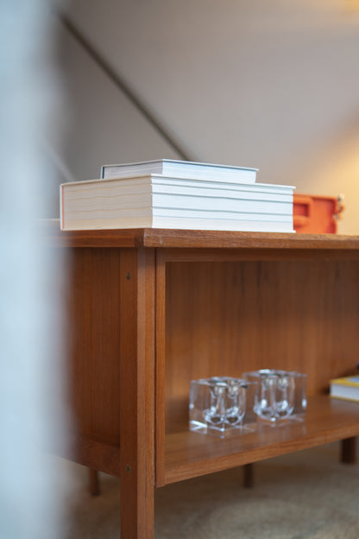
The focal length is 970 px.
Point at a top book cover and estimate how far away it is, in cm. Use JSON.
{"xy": [182, 171], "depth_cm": 144.5}
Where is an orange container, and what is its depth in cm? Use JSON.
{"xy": [317, 213], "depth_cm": 198.5}
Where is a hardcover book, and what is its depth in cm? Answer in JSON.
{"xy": [176, 204], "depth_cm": 142.1}
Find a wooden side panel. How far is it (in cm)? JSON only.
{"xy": [94, 345], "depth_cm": 150.3}
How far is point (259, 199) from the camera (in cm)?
153.6
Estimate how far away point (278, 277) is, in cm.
204.9
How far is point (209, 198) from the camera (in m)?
1.469
